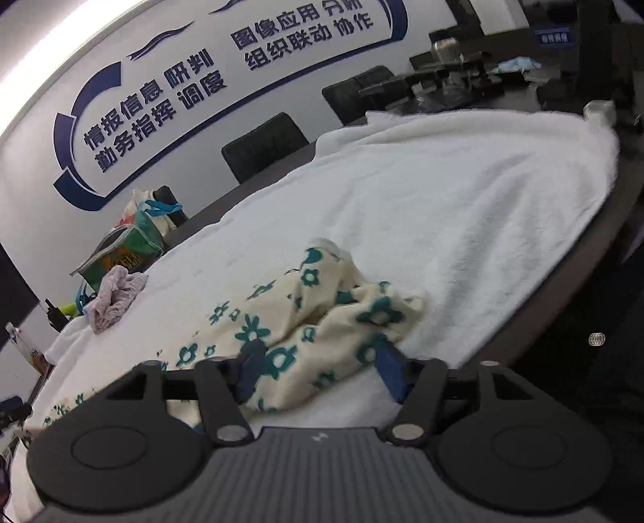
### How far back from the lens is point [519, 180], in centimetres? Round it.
25 centimetres

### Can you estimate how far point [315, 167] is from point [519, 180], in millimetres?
495 millimetres

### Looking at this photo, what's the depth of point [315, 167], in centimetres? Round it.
67 centimetres

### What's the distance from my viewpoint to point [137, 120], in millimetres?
2025 millimetres

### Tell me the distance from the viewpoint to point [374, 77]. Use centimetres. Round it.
153 centimetres

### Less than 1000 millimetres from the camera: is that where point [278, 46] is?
No

